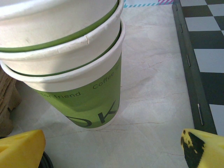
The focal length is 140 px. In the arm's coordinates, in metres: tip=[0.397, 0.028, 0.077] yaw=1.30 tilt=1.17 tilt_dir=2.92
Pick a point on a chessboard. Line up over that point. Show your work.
Chessboard: pixel (206, 52)
Spot straight below the gripper: (119, 159)
Error right in the image: about 0.113 m
Error up in the image: about 0.103 m
Image right, in the arm's axes = (cos(yaw), sin(yaw)) = (cos(1.30), sin(1.30)) = (0.267, 0.964)
Image up, in the arm's axes = (-sin(yaw), cos(yaw)) = (-0.964, 0.267)
Move = error right * image right + error up * image up = 0.113 * (0.267, 0.964) + 0.103 * (-0.964, 0.267) = (-0.069, 0.136) m
Goal = tip + move = (0.397, 0.028) + (-0.069, 0.136) = (0.328, 0.164) m
Length of the move = sqrt((-0.069)^2 + 0.136^2) = 0.153 m
Lined up to begin with (within 0.02 m)? 0.153 >= 0.02, so no
